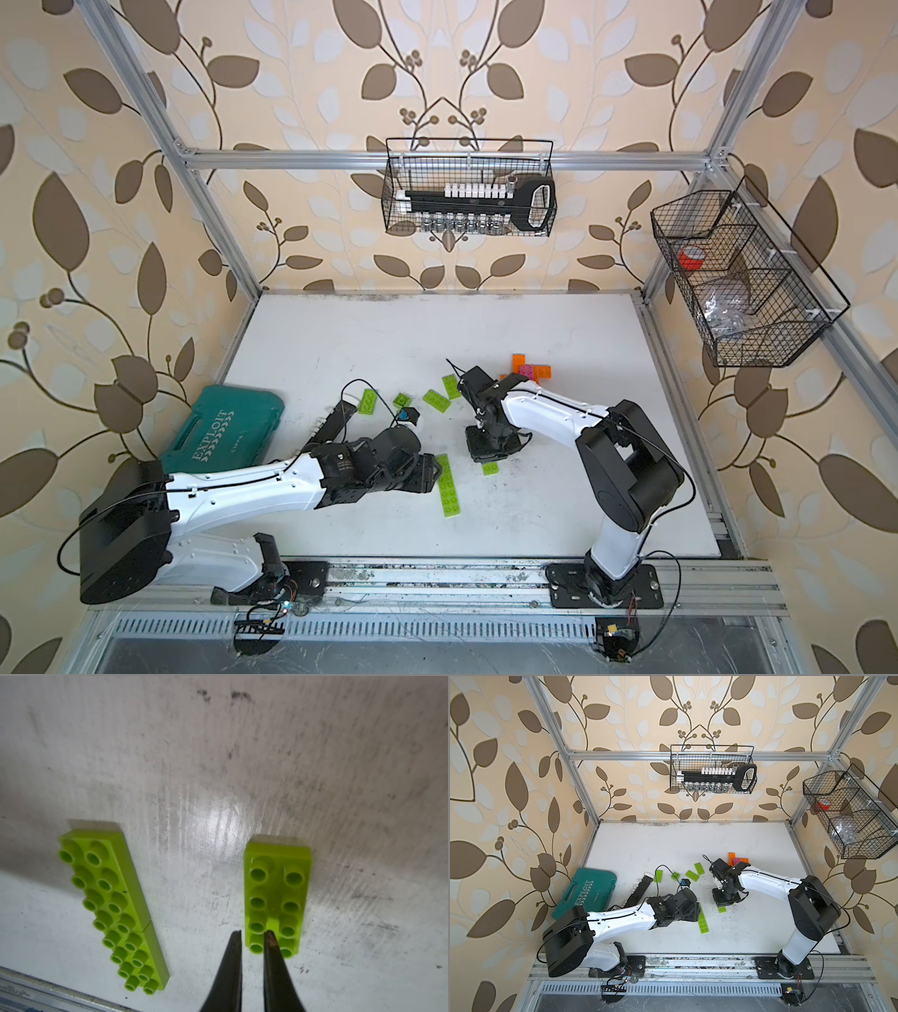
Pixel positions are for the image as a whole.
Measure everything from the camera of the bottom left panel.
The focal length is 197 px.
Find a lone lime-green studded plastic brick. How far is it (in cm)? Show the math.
Position in the image: (277, 898)
Edge pixels: (244, 897), (305, 903)
Size in the image = sqrt((305 - 244)**2 + (903 - 897)**2) = 61 px
Physical size ~ 3.0 cm
Depth = focal length * physical size / size in the image = 197 * 3.0 / 61 = 9.7 cm
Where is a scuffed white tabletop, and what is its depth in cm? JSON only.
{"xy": [271, 751], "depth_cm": 8.3}
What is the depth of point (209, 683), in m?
0.076
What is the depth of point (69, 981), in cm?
19.0
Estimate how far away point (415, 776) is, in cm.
8.1
